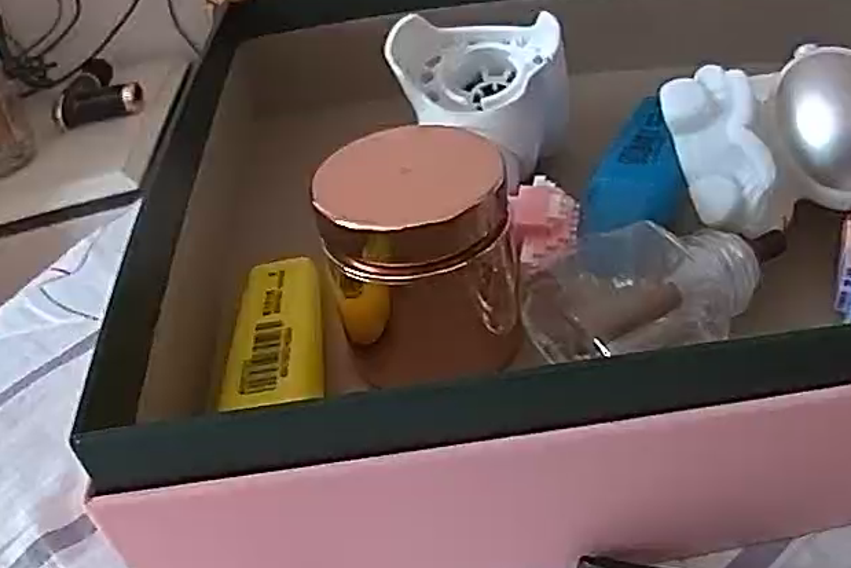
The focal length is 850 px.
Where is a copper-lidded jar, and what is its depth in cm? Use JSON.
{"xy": [413, 204], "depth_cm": 18.1}
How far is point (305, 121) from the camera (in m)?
0.33
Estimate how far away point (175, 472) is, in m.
0.14
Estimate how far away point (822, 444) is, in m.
0.16
